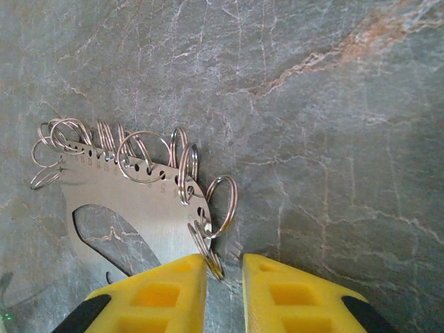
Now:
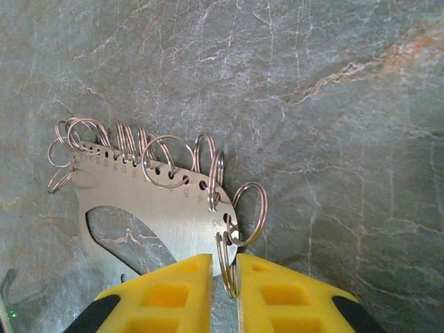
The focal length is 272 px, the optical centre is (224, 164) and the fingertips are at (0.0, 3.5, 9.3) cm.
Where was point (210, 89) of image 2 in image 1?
[184, 85]
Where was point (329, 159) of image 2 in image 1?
[294, 149]
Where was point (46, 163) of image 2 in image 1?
[34, 164]
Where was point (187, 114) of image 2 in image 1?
[164, 110]
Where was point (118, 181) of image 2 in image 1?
[101, 179]
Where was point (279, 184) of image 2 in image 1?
[250, 176]
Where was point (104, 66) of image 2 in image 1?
[87, 66]
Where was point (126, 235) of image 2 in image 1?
[110, 233]
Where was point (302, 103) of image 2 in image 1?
[268, 95]
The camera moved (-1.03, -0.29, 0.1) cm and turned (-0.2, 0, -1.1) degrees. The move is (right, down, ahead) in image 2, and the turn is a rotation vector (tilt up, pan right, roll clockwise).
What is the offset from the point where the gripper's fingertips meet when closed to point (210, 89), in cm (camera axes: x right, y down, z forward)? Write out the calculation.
In image 1: (184, 85)
Lens distortion: small
Corrected for the turn = (184, 85) rotated by (0.2, 0, 1.1) degrees = (185, 83)
Shift in x = 185 − 210 = -25 px
Pixels from centre = 185 − 224 = -39 px
Depth = (focal length × move right − pixels from centre × move ahead) / shift = (272 × (-1.03) − (-39) × 0.1) / (-25) = (-280.16 − (-3.9)) / (-25) = -276.26 / (-25) = 11.1 cm
Right of the camera = (x − centre x) × depth / focal length = (210 − 224) × 11.1 / 272 = -0.6 cm
Down from the camera = (y − centre y) × depth / focal length = (89 − 164) × 11.1 / 272 = -3.1 cm
Offset = (right, down, depth) − fingertips = (-0.6, -3.1, 11.1) − (0.0, 3.5, 9.3) = (-0.6, -6.6, 1.8) cm
Is that point where the fingertips would close? no
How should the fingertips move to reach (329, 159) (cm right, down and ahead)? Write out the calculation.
In image 1: (294, 149)
Lens distortion: small
Corrected for the turn = (294, 149) rotated by (0.2, 0, 1.1) degrees = (294, 149)
Shift in x = 294 − 329 = -35 px
Pixels from centre = 294 − 224 = 70 px
Depth = (focal length × move right − pixels from centre × move ahead) / shift = (272 × (-1.03) − 70 × 0.1) / (-35) = (-280.16 − 7) / (-35) = -287.16 / (-35) = 8.2 cm
Right of the camera = (x − centre x) × depth / focal length = (329 − 224) × 8.2 / 272 = 3.2 cm
Down from the camera = (y − centre y) × depth / focal length = (159 − 164) × 8.2 / 272 = -0.2 cm
Offset = (right, down, depth) − fingertips = (3.2, -0.2, 8.2) − (0.0, 3.5, 9.3) = (3.2, -3.7, -1.1) cm
Is that point where the fingertips would close? no
